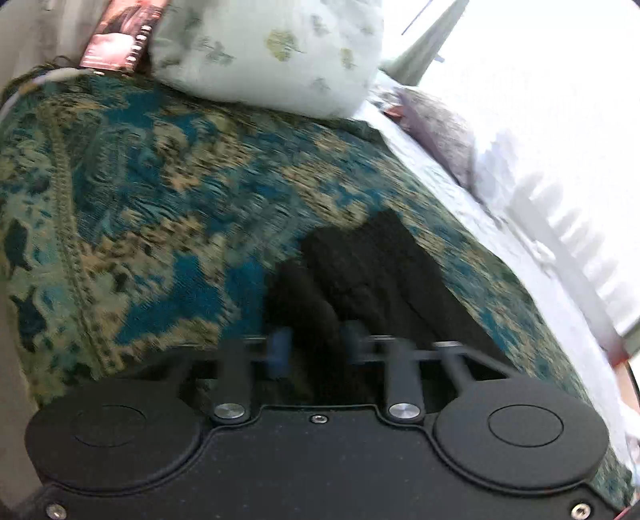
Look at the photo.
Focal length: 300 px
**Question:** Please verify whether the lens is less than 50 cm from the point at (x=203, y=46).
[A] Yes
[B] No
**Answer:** A

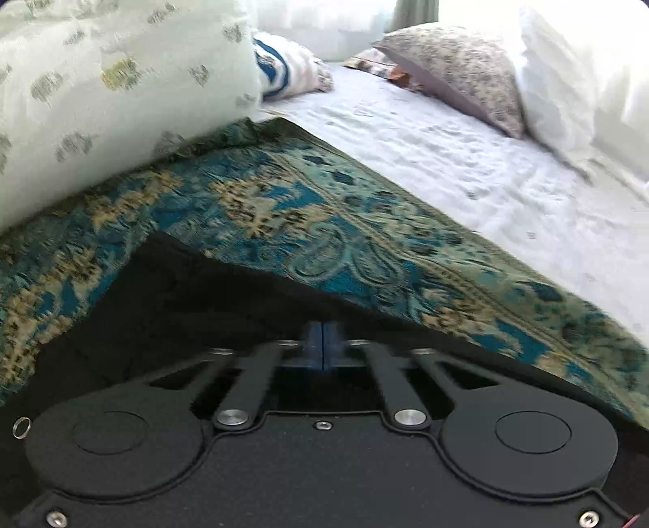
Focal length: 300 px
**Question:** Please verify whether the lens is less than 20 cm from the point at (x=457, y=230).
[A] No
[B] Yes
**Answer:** A

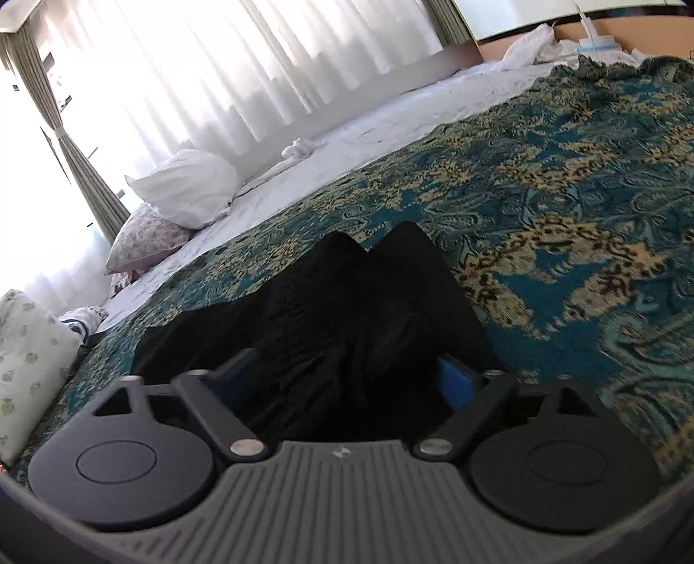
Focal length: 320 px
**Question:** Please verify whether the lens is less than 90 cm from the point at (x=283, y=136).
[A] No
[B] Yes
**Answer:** A

